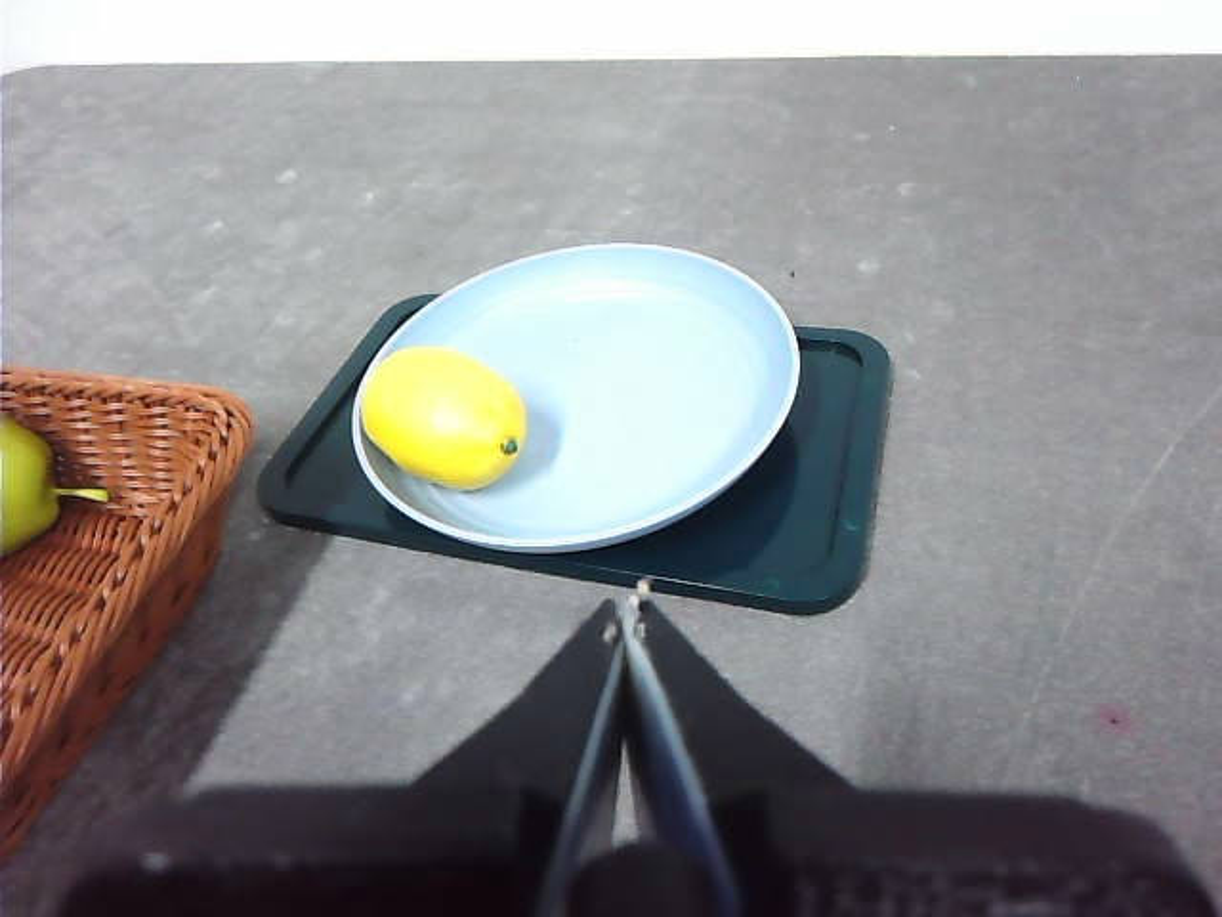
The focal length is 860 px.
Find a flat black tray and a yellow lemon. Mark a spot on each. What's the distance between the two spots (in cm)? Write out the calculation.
Flat black tray: pixel (802, 518), depth ≈ 34.6 cm
Yellow lemon: pixel (443, 419), depth ≈ 33.9 cm
Offset in the image plane ≈ 14.8 cm
Depth offset = 34.6 - 33.9 = 0.7 cm
Distance = √(offset in the image plane² + depth offset²) = √(14.8² + 0.7²) = 14.8 cm
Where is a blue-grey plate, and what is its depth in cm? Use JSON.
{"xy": [650, 383], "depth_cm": 40.4}
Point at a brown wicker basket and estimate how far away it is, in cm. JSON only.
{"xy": [115, 518], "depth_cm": 38.5}
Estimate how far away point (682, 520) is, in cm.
35.3
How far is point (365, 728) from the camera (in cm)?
30.8
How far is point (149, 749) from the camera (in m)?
0.311
